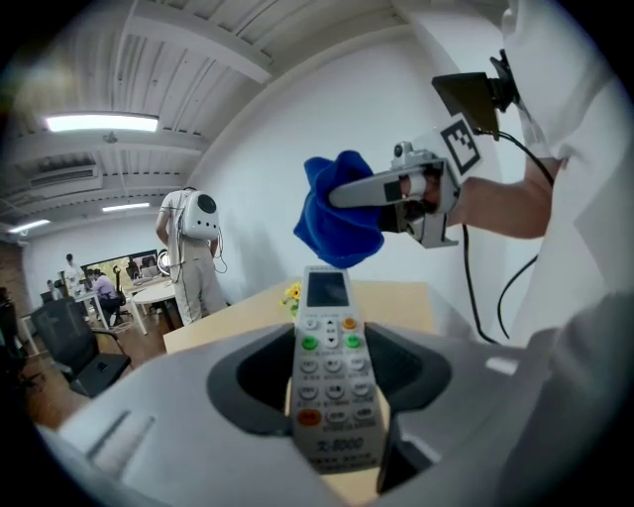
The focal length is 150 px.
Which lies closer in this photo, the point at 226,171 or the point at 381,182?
the point at 381,182

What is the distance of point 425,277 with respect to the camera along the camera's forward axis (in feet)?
2.38

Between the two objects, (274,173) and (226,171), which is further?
(226,171)

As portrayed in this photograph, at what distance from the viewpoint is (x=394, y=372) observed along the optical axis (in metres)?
0.07

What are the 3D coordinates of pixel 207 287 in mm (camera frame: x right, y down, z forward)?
(-841, 271, 947)

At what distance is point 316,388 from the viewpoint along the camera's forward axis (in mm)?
75

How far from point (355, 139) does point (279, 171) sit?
62.8 cm

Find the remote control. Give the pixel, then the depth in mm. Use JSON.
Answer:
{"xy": [335, 381], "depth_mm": 79}

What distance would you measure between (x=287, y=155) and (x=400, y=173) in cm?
115.6

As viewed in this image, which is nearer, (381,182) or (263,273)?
(381,182)

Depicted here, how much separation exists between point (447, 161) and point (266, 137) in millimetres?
1486

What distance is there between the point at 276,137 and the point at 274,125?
0.14m

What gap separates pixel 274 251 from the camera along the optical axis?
127.4 cm

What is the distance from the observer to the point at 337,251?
16.9cm

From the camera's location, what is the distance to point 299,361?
3.53 inches

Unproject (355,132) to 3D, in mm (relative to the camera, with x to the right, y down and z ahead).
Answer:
(213, -732, 759)

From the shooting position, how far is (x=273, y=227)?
4.027 feet

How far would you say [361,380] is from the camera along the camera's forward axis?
0.256ft
